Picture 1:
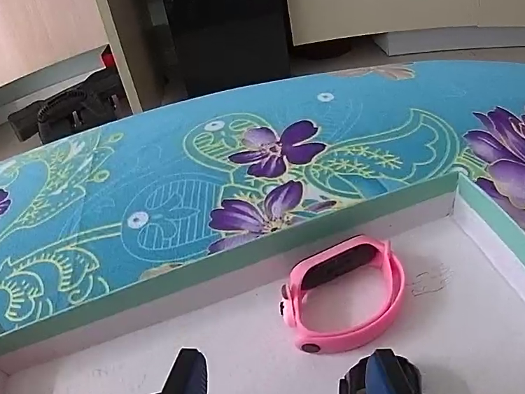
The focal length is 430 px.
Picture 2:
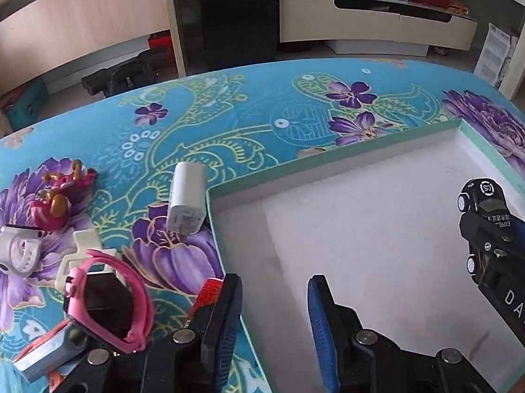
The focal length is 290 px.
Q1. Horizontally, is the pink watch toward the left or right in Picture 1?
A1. Right

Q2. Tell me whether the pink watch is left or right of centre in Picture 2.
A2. Left

